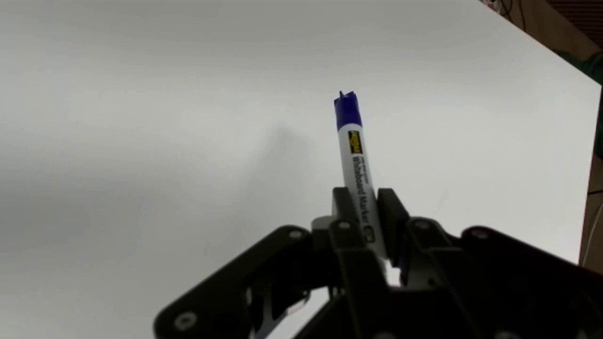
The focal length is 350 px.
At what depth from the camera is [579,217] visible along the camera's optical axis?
0.46 metres

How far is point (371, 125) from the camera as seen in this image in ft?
1.08

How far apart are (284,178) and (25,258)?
18.2 cm

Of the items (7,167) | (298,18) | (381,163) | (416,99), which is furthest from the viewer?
(416,99)

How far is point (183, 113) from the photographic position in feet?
0.85

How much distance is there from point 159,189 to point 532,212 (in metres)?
0.41

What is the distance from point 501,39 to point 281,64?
285 millimetres

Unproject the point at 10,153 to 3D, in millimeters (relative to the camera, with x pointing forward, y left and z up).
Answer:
(218, 185, 11)

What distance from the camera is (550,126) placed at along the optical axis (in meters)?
0.44

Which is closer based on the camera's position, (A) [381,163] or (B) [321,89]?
(B) [321,89]

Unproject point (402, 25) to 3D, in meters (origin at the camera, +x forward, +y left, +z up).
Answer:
(0.350, -0.100, 0.148)

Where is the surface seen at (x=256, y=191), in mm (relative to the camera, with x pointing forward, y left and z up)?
(280, 38, -16)

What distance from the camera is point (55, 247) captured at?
0.23 metres

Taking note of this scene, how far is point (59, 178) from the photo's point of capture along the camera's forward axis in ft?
0.75

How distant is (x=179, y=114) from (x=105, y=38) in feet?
0.23

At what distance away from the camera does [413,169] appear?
34.6 centimetres

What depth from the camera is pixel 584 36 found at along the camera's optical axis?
1.71 metres

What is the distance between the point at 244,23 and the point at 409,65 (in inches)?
6.70

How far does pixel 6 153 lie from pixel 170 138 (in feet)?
0.32

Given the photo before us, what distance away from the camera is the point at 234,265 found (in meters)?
0.10

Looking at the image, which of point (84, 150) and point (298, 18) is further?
point (298, 18)

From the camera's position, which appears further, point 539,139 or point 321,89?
point 539,139

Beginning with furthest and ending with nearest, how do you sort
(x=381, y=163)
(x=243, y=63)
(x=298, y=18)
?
(x=381, y=163) > (x=298, y=18) > (x=243, y=63)
